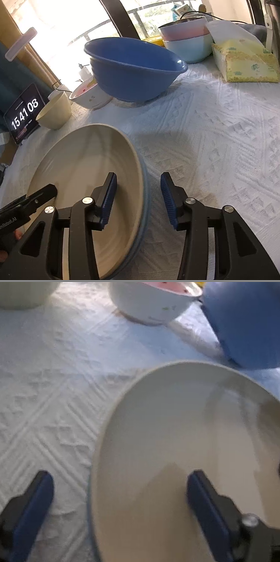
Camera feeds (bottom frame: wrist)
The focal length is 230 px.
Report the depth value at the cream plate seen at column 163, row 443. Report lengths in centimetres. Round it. 14 cm
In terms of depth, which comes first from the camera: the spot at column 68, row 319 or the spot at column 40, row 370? the spot at column 40, row 370
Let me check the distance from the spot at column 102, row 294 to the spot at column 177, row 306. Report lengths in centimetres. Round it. 12 cm
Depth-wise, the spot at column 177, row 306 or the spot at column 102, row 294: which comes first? the spot at column 177, row 306
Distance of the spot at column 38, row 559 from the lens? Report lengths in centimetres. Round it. 9 cm
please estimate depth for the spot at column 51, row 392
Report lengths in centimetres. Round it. 15 cm
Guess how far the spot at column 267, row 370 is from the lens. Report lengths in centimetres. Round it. 30 cm
